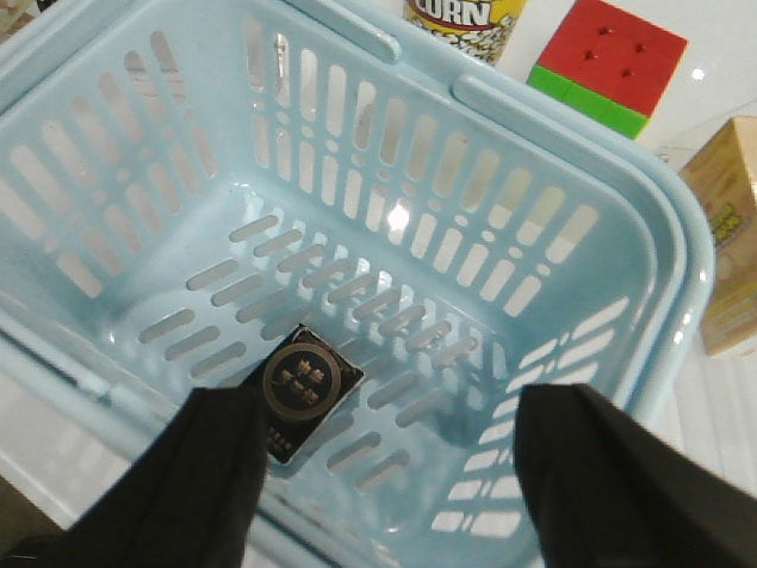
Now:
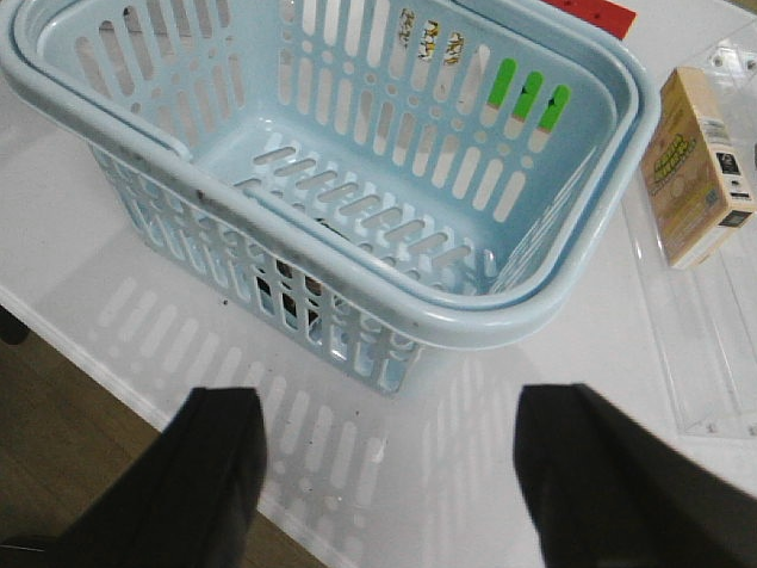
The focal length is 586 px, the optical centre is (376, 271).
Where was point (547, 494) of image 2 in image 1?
on the gripper
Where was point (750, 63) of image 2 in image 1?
out of view
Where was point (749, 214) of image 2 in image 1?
out of view
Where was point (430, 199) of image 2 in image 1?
[432, 281]
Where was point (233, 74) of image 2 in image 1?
[198, 145]
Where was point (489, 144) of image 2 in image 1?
[498, 245]
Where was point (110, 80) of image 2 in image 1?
[36, 207]
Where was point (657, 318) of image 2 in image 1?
[691, 420]
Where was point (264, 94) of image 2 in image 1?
[238, 158]
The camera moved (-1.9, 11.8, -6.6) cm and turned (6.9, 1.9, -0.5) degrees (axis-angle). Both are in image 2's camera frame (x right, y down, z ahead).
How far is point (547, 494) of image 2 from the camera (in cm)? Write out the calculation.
Same point in image 1: it moves with the camera, so can't triangulate
Depth ≈ 9.2 cm
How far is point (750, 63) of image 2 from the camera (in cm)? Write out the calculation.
Same point in image 1: out of view, so can't triangulate
Depth ≈ 50.7 cm
